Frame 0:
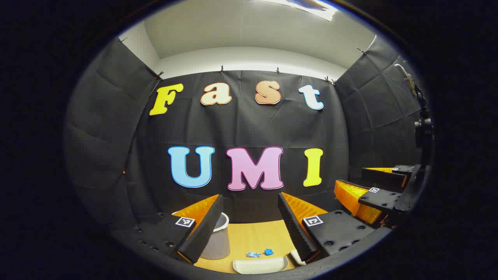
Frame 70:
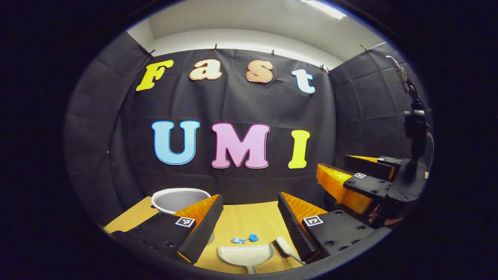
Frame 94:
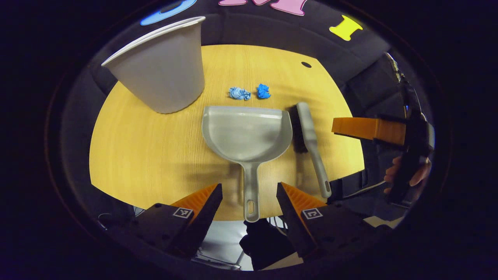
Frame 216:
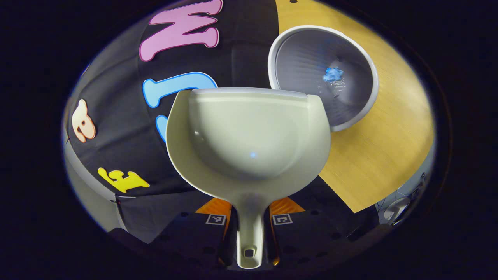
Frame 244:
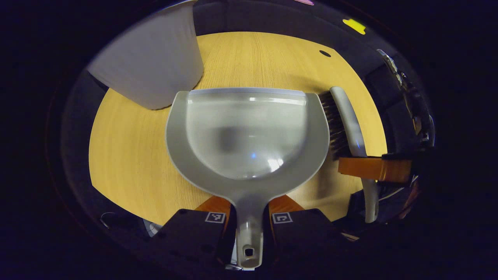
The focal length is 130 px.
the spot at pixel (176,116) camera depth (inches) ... 6
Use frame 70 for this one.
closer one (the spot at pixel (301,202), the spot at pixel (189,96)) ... spot at pixel (301,202)
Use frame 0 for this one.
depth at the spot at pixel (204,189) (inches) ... 24
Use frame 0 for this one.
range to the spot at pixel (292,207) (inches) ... 4
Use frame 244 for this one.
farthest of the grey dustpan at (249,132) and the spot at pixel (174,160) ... grey dustpan at (249,132)
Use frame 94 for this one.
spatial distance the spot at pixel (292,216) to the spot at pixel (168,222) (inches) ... 4
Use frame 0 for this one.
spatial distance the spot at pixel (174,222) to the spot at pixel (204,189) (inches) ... 24
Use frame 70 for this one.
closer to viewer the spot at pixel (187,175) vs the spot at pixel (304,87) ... spot at pixel (187,175)
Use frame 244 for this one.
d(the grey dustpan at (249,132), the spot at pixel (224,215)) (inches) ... 4
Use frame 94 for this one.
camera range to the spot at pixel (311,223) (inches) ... 2
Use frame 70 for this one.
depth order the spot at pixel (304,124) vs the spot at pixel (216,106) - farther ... spot at pixel (304,124)
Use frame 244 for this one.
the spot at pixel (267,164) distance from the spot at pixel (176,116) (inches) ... 5
